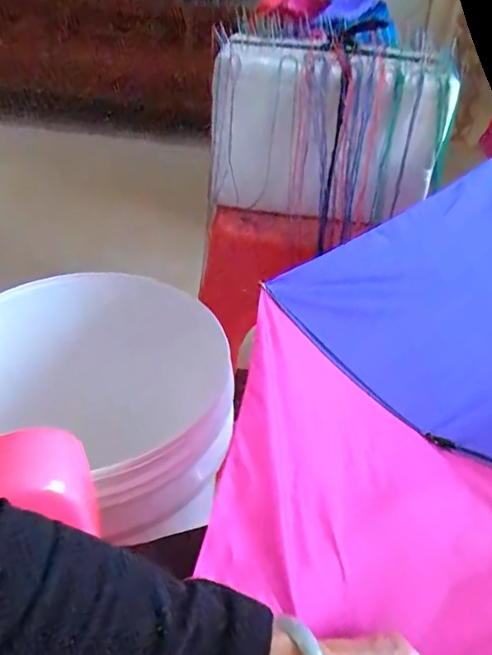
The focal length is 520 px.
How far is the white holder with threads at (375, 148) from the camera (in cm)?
62.5
